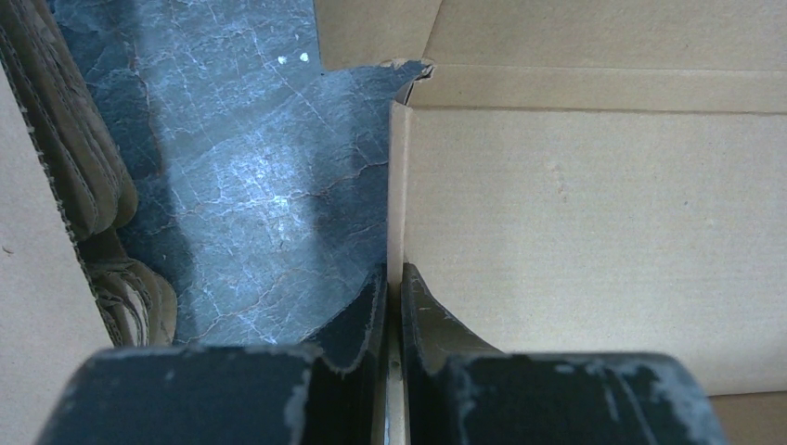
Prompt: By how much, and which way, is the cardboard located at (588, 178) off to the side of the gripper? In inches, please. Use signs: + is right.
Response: 2.9

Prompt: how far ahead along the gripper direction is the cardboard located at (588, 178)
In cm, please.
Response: 2.8

